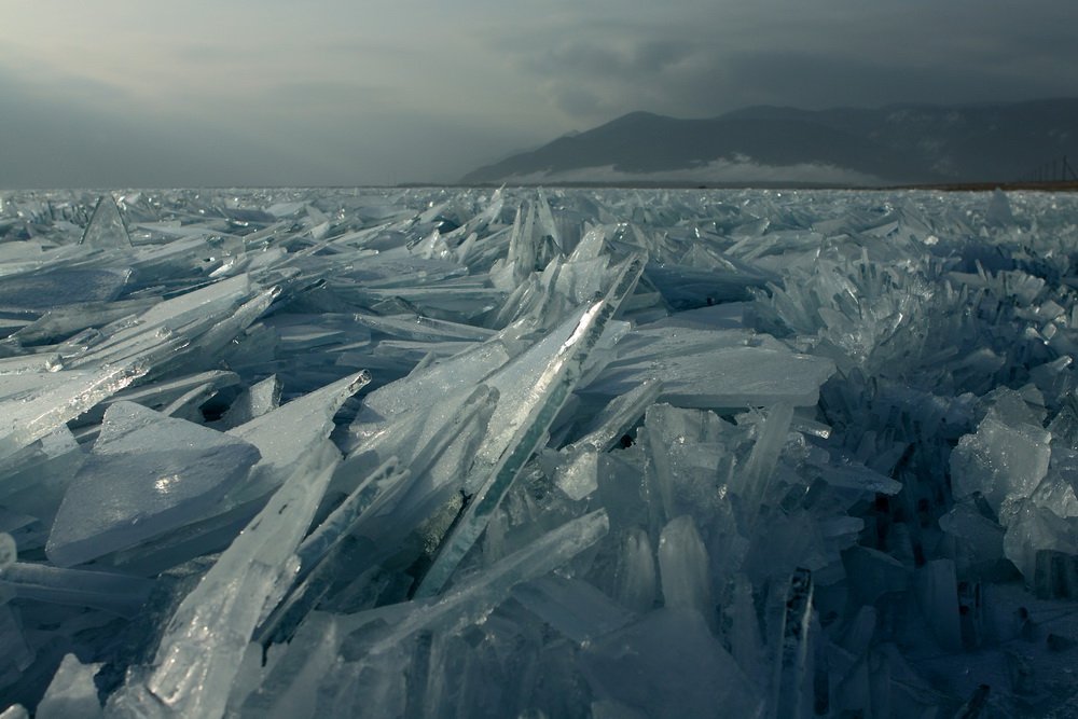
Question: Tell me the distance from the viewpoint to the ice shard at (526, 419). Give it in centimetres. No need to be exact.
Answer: 179 cm.

